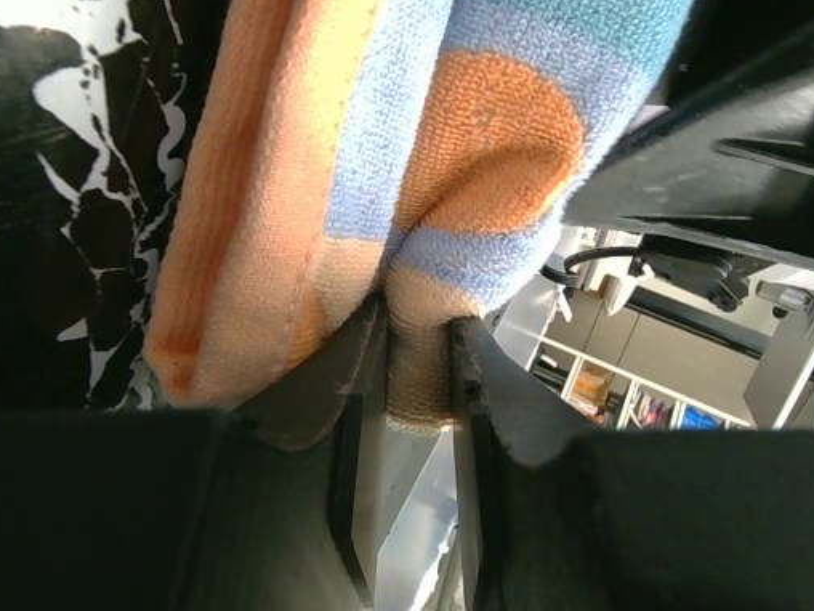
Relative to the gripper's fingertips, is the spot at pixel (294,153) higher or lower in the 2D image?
higher
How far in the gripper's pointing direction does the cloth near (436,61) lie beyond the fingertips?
1.2 centimeters
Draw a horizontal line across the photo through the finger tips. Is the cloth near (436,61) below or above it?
above
